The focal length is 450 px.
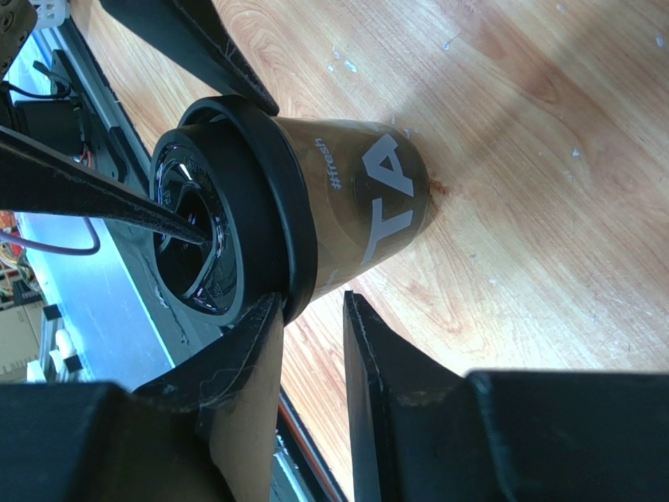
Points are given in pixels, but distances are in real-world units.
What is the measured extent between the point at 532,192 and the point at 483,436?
0.166 m

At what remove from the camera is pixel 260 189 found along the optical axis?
0.136 m

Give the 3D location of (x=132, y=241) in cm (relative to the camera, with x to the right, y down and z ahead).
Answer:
(-21.9, -1.0, 47.6)

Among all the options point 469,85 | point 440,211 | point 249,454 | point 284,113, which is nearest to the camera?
point 249,454

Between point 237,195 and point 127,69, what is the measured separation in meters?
0.353

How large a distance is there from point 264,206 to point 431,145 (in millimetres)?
102

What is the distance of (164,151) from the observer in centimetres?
15.5

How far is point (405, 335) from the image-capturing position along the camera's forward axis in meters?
0.244

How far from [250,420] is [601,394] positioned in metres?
0.054

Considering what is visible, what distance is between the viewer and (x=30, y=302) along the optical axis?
145.28 inches

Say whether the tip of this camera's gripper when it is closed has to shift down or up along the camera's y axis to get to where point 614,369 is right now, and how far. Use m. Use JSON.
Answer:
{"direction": "down", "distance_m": 0.028}

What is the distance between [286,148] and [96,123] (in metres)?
0.417

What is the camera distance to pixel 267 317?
4.49 inches

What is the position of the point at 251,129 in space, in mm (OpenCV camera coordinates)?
(-26, -37, 137)

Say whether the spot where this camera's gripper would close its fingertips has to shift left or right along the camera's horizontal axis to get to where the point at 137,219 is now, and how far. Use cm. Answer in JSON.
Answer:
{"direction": "left", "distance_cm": 5.2}

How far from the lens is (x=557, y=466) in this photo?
31 mm

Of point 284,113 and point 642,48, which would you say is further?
point 284,113

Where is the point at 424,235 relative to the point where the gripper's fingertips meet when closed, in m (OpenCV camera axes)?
(0.051, -0.024, 0.071)

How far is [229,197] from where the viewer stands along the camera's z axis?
132mm

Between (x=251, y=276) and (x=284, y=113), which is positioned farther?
(x=284, y=113)

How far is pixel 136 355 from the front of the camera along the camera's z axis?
55.3 centimetres

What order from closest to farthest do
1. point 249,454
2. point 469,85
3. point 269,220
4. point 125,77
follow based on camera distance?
point 249,454 < point 269,220 < point 469,85 < point 125,77

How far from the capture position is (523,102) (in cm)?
17.4

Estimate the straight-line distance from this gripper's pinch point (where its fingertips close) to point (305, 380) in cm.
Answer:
18.6

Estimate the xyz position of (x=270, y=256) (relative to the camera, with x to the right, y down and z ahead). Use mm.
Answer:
(-20, 2, 138)

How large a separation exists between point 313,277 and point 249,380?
72 millimetres

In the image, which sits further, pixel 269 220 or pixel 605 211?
pixel 605 211
